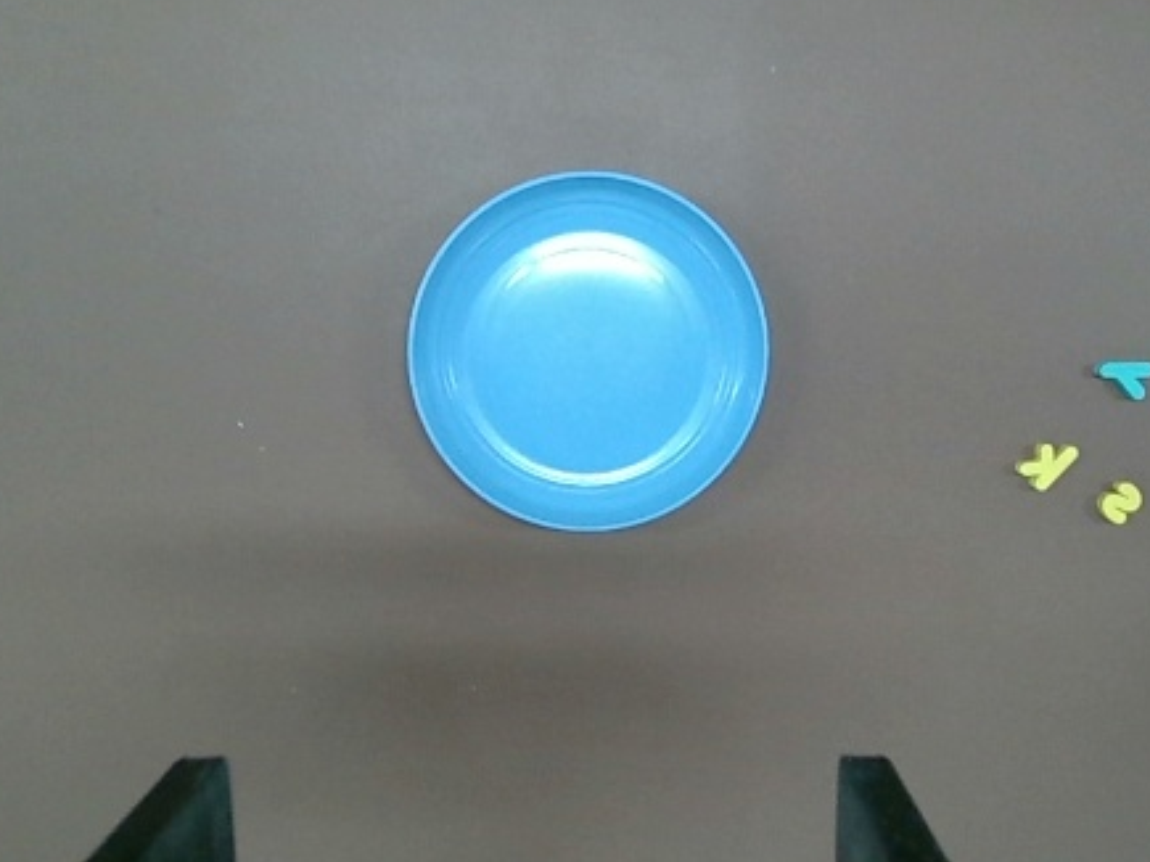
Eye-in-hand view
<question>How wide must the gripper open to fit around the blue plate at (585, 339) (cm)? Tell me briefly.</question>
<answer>19.8 centimetres wide.</answer>
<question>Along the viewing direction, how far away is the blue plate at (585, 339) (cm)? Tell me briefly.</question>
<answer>About 57.8 centimetres from the camera.</answer>
